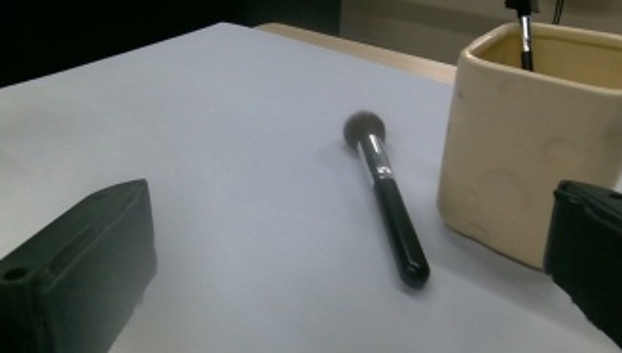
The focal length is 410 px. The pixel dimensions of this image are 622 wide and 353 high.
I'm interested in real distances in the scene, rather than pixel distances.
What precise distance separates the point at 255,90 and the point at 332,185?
186mm

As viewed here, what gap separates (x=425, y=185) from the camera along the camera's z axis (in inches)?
11.51

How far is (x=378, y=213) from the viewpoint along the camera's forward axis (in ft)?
0.890

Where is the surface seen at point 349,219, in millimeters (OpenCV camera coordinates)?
(25, 27, 268)

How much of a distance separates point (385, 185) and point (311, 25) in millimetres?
1179

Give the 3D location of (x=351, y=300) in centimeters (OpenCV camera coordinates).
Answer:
(2.1, 6.5, 21.7)

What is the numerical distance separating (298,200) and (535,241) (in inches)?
5.73

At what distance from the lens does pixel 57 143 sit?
1.190 ft

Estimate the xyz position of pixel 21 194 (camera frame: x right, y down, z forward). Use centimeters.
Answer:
(-21.5, 1.3, 30.5)

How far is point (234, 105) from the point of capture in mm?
408

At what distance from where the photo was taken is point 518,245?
0.722ft

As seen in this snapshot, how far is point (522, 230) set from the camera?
213 mm

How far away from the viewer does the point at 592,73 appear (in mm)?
224

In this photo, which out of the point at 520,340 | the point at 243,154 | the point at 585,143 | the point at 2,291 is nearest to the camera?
the point at 2,291

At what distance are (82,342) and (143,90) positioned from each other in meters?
0.431

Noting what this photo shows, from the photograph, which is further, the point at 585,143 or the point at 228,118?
the point at 228,118

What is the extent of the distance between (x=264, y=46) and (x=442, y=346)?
45.1cm

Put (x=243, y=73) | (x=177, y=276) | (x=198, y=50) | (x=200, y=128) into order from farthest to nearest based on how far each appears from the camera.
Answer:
(x=198, y=50)
(x=243, y=73)
(x=200, y=128)
(x=177, y=276)

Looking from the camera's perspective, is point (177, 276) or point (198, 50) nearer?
point (177, 276)

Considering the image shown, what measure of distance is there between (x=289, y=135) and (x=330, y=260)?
14.6cm

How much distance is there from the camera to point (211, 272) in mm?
237

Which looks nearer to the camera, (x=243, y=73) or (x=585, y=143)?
(x=585, y=143)

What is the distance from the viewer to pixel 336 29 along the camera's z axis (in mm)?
1436
